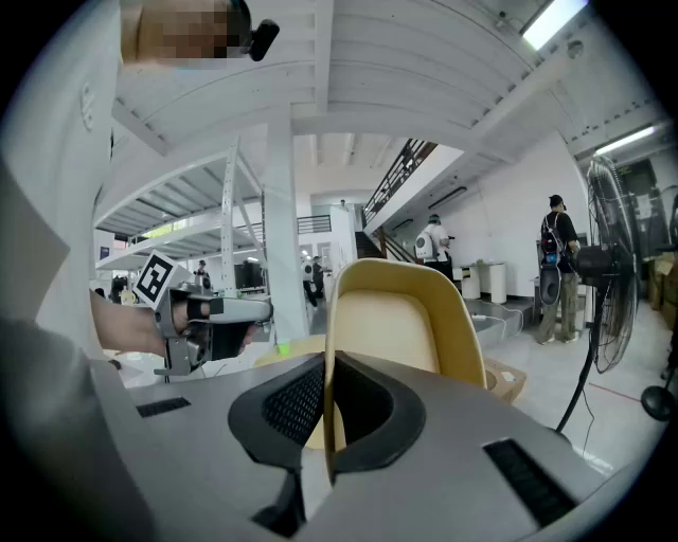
How far does the camera sit from pixel (436, 195)?
A) 3.46 meters
B) 6.00 meters
Answer: A
Is the camera closer to pixel (304, 201) than to pixel (273, 191)?
A) No
B) Yes
Answer: A
Pixel (436, 195) is how far from pixel (317, 205)?
A) 7.40 meters
B) 1.67 meters
C) 4.50 meters
D) 2.74 meters
Answer: C
I'd like the distance from the camera to pixel (317, 205).
A) 22.91 meters
B) 43.56 meters
C) 12.05 meters
D) 6.34 meters
Answer: D
What's the length of the vector from pixel (273, 191) to pixel (314, 186)?
A) 10.10 meters
B) 3.38 meters
C) 5.85 meters
D) 1.96 meters
Answer: C
Which one's further back, pixel (474, 288) or pixel (314, 186)?
A) pixel (314, 186)
B) pixel (474, 288)
Answer: A
